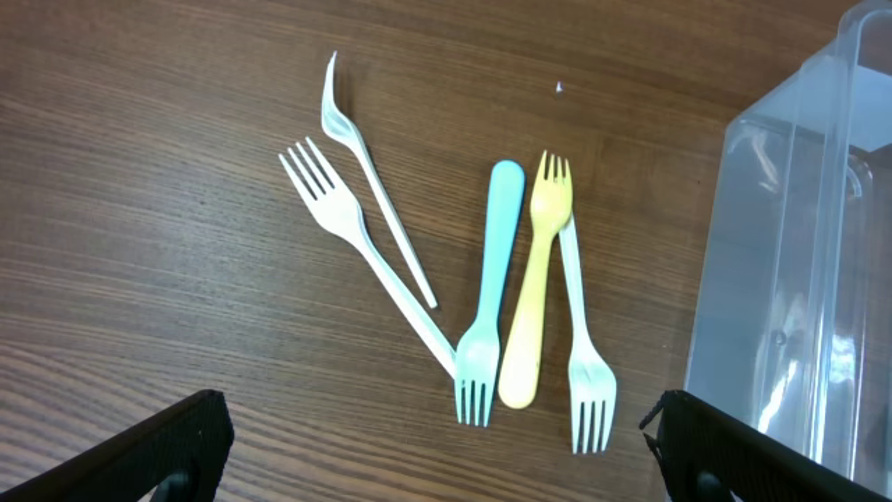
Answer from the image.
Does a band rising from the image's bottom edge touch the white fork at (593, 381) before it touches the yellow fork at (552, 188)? Yes
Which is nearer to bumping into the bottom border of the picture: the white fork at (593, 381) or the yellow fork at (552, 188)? The white fork
